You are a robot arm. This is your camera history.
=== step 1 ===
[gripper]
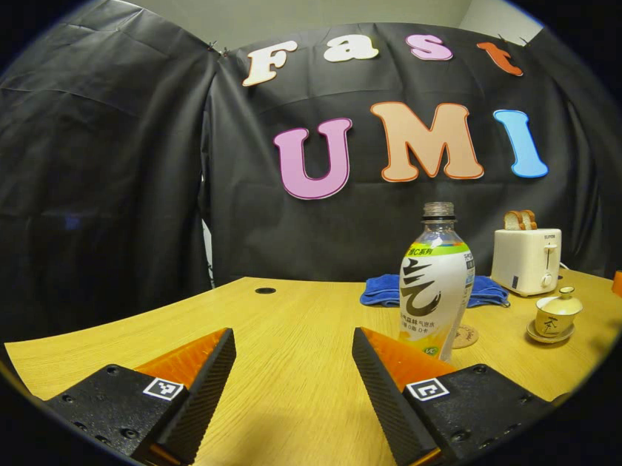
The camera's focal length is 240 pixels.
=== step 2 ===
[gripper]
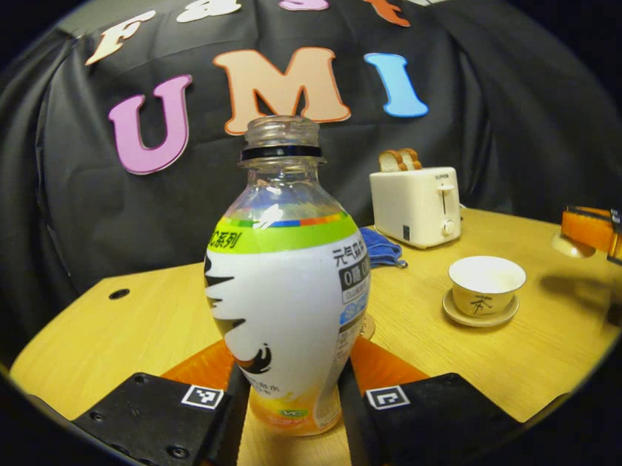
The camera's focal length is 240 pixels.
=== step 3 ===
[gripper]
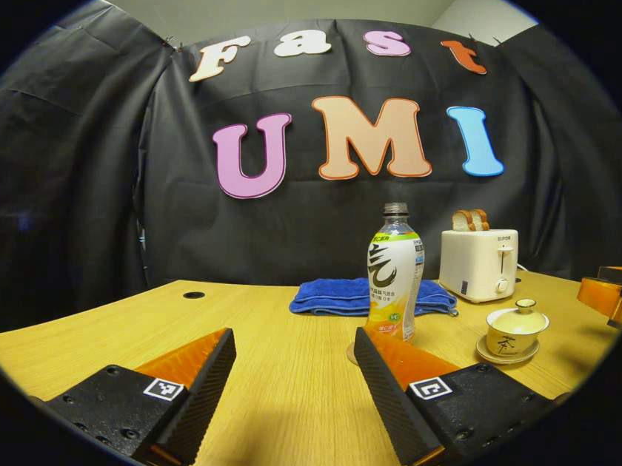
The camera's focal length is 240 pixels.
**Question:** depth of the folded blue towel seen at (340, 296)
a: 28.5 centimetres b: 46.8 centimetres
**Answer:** b

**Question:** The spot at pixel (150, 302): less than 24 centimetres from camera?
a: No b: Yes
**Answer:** a

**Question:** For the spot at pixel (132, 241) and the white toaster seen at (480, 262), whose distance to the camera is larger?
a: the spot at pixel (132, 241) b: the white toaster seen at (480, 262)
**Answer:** a

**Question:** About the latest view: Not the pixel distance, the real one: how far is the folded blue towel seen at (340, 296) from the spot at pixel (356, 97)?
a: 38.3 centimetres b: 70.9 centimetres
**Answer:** b

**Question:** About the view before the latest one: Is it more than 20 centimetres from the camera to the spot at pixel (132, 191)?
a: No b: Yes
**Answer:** b

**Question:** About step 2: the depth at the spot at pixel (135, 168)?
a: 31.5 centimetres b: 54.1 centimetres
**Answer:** b

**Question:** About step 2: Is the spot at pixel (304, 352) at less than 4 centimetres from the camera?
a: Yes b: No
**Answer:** b

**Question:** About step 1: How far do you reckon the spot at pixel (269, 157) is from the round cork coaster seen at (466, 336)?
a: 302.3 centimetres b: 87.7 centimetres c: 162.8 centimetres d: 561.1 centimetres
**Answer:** b

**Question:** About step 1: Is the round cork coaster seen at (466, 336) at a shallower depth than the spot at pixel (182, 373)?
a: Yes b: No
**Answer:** b

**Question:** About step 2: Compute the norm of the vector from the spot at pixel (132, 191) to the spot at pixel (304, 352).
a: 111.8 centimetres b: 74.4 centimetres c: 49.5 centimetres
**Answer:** b

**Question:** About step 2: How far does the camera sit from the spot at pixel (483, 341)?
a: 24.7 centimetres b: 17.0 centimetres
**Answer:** b

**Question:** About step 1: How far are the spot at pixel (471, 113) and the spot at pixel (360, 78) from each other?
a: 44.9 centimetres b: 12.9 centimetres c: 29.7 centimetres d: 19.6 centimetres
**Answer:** a

